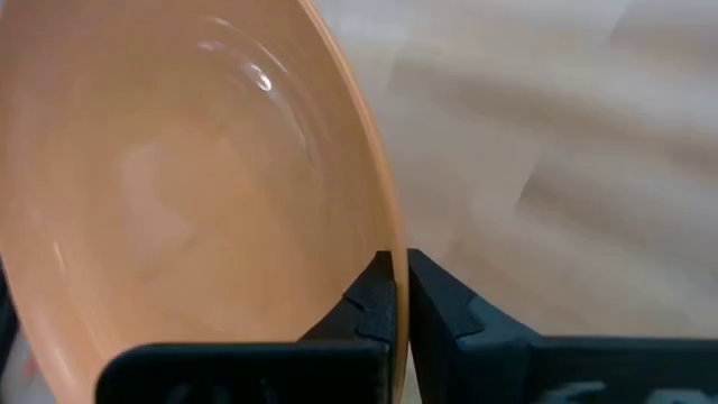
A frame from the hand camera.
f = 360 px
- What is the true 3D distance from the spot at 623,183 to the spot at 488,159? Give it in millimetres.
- 64 millimetres
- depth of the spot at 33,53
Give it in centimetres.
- 15.6 centimetres
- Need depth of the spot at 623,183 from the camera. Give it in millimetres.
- 171 millimetres
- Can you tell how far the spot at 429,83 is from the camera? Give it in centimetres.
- 22.7 centimetres
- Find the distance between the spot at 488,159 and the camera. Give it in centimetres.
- 20.4 centimetres
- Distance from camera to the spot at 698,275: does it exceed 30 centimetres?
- No
